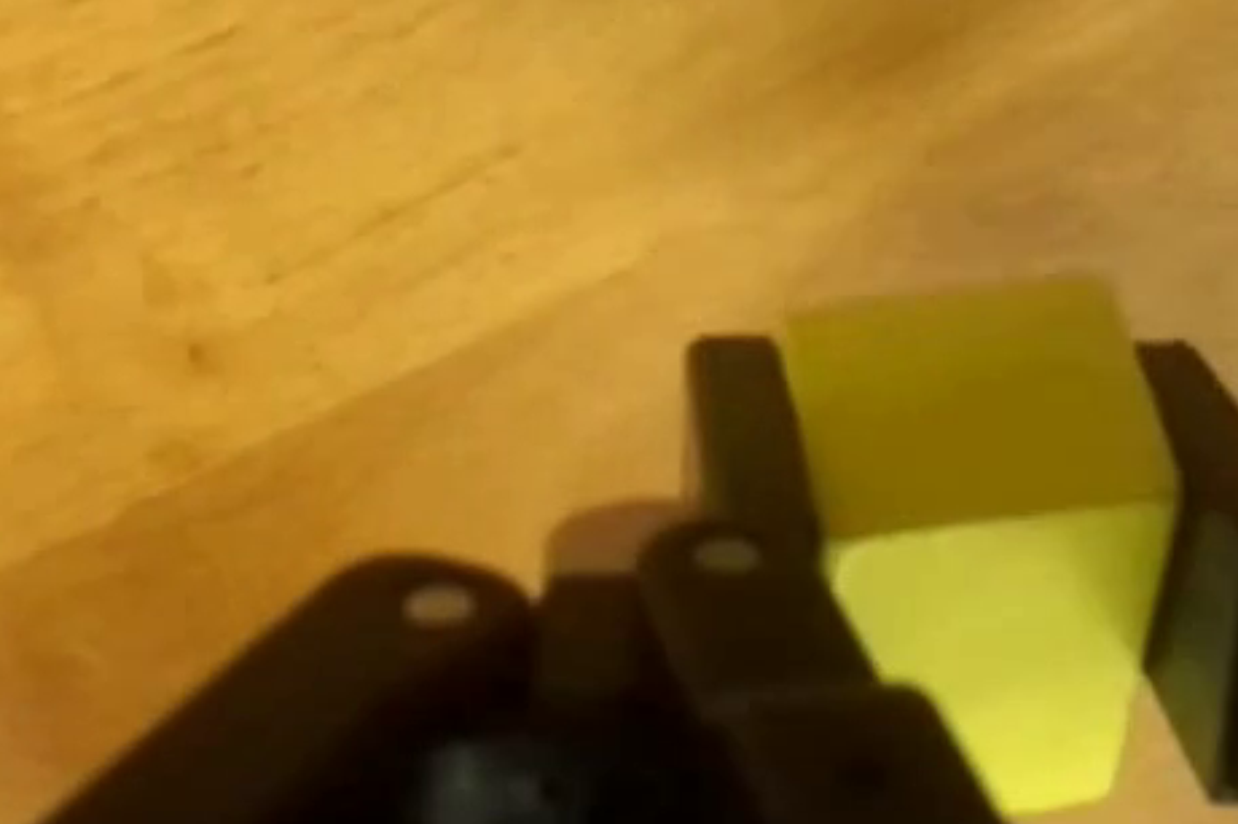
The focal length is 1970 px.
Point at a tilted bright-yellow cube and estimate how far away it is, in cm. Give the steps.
Pixel: (1008, 621)
Opposite edges: (952, 287), (1058, 808)
Span in the image = √((1058 − 952)² + (808 − 287)²) = 532 px
Real span ≈ 4.3 cm
Depth = focal length × real span ÷ span in the image = 1970 × 4.3 ÷ 532 = 15.9 cm
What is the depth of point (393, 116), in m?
0.201
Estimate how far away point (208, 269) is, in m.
0.214
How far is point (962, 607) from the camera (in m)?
0.148
